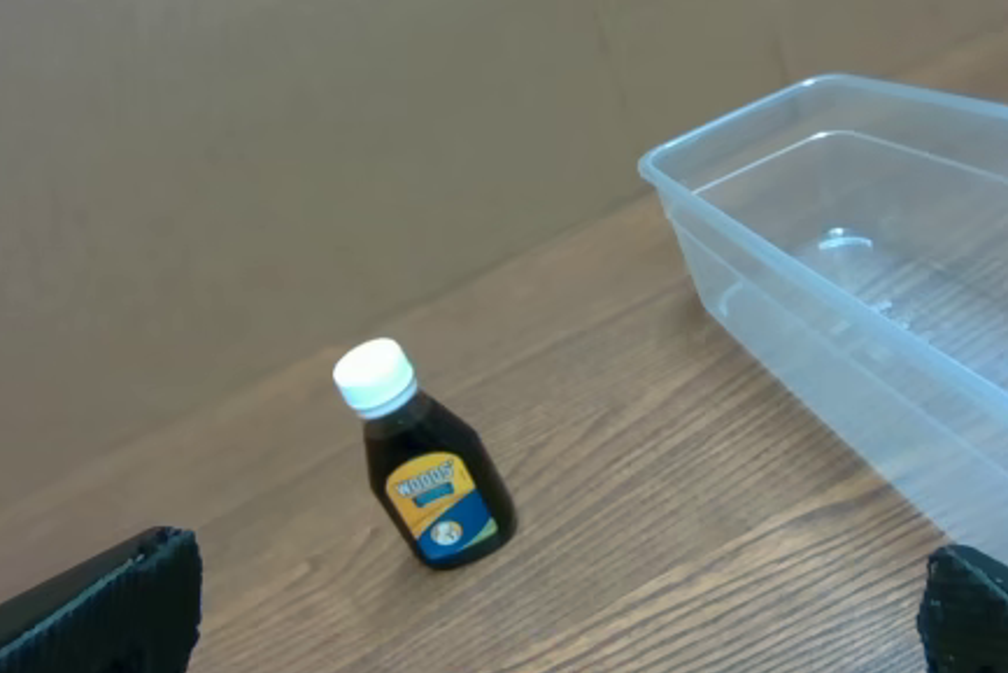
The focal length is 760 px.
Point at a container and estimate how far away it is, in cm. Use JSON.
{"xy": [1004, 275], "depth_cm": 36.8}
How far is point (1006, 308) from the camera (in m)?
0.363
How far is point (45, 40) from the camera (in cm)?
47.8
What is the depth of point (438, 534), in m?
0.336
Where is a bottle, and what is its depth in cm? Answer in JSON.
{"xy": [441, 490], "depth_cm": 32.6}
